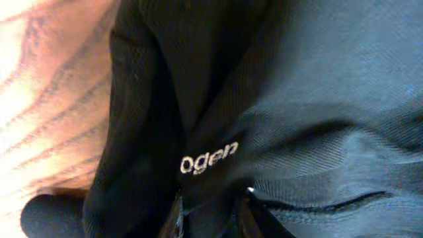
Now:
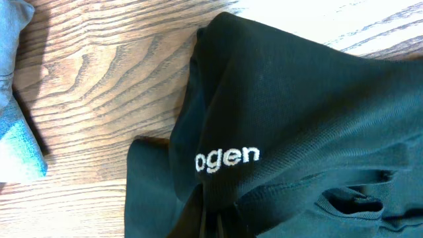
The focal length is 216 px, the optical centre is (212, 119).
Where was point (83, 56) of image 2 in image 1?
out of view
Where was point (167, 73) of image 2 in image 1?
[74, 92]
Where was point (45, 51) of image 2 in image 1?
out of view
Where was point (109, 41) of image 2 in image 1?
out of view
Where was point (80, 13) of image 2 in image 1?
out of view
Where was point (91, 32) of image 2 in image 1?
out of view
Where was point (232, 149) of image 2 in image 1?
moved
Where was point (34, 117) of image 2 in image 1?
out of view
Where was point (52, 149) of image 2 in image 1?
out of view
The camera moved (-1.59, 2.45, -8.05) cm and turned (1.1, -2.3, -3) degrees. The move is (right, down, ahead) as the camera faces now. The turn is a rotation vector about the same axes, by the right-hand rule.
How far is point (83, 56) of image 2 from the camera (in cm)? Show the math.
In image 1: out of view, so can't triangulate
Estimated depth ≈ 16.7 cm
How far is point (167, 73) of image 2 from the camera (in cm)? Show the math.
In image 1: (74, 92)
Lens distortion: small
Corrected for the turn = (74, 92) rotated by (-1.1, 2.3, 3) degrees = (88, 90)
Disparity in x = 88 - 167 = -79 px
Pixels from centre = 88 - 212 = -124 px
Depth = (focal length * move right - pixels from centre * move ahead) / disparity = (216 * (-1.59) - (-124) * (-8.05)) / (-79) = (-343.44 - 998.2) / (-79) = -1341.64 / (-79) = 17.0 cm
